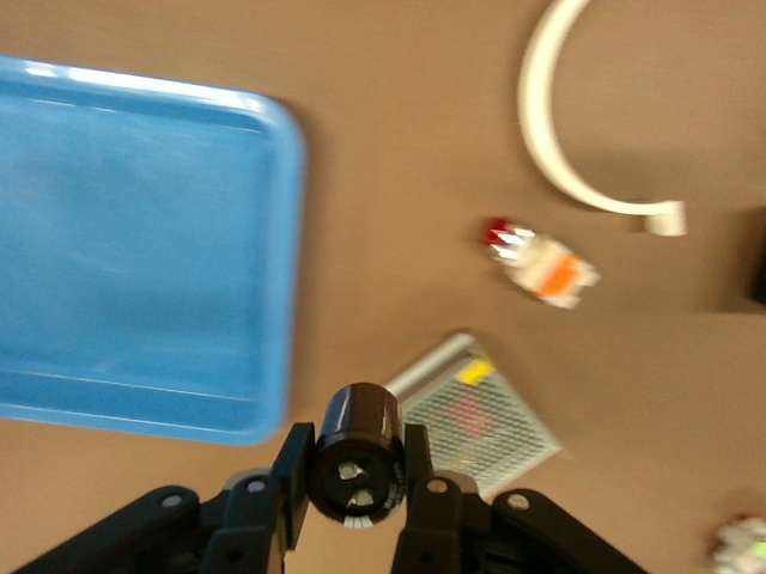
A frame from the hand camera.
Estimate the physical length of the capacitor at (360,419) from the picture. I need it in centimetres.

5.0 centimetres

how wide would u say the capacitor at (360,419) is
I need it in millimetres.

27 millimetres

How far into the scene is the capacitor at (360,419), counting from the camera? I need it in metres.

0.149 metres

